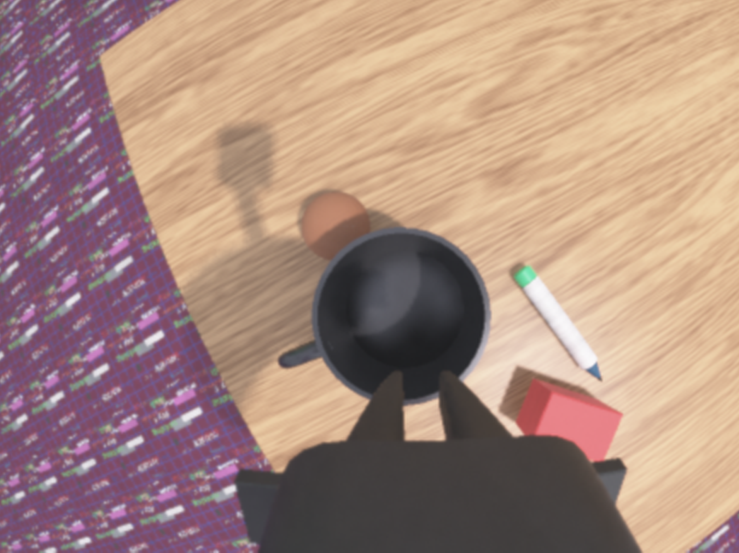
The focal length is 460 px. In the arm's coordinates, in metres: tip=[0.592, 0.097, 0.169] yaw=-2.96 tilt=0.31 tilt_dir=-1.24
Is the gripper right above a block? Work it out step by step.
Block: pixel (569, 417)
Spot straight below the gripper: (417, 340)
Gap right in the image ≈ 0.099 m
Gap up in the image ≈ -0.049 m
Image right, in the arm's axes = (cos(yaw), sin(yaw)) = (cos(-2.96), sin(-2.96)) = (-0.984, -0.181)
Image up, in the arm's axes = (-sin(yaw), cos(yaw)) = (0.181, -0.984)
Move = gap right · image right + gap up · image up = 0.099 · (-0.984, -0.181) + (-0.049) · (0.181, -0.984) = (-0.106, 0.030) m
New position = tip + move = (0.592, 0.097) + (-0.106, 0.030) = (0.486, 0.127) m
Distance to move = √((-0.106)² + 0.030²) = 0.110 m
Lined up (within 0.02 m)? 0.110 ≥ 0.02, so no
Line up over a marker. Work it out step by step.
Marker: pixel (558, 320)
Spot straight below the gripper: (417, 340)
Gap right in the image ≈ 0.102 m
Gap up in the image ≈ 0.013 m
Image right, in the arm's axes = (cos(yaw), sin(yaw)) = (cos(-2.96), sin(-2.96)) = (-0.984, -0.181)
Image up, in the arm's axes = (-sin(yaw), cos(yaw)) = (0.181, -0.984)
Move = gap right · image right + gap up · image up = 0.102 · (-0.984, -0.181) + 0.013 · (0.181, -0.984) = (-0.098, -0.031) m
New position = tip + move = (0.592, 0.097) + (-0.098, -0.031) = (0.494, 0.066) m
Distance to move = √((-0.098)² + (-0.031)²) = 0.103 m
Already lined up (within 0.02 m)? 0.103 ≥ 0.02, so no
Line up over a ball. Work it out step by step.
Ball: pixel (333, 222)
Spot straight below the gripper: (417, 340)
Gap right in the image ≈ -0.054 m
Gap up in the image ≈ 0.079 m
Image right, in the arm's axes = (cos(yaw), sin(yaw)) = (cos(-2.96), sin(-2.96)) = (-0.984, -0.181)
Image up, in the arm's axes = (-sin(yaw), cos(yaw)) = (0.181, -0.984)
Move = gap right · image right + gap up · image up = -0.054 · (-0.984, -0.181) + 0.079 · (0.181, -0.984) = (0.067, -0.068) m
New position = tip + move = (0.592, 0.097) + (0.067, -0.068) = (0.659, 0.029) m
Distance to move = √(0.067² + (-0.068)²) = 0.095 m
Already lined up (within 0.02 m)? 0.095 ≥ 0.02, so no
